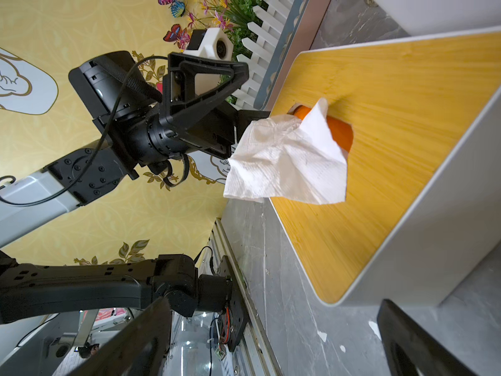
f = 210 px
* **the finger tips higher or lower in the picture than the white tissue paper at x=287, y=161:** lower
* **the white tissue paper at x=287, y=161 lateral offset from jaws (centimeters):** right by 1
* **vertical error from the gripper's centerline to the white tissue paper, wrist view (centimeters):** up by 4
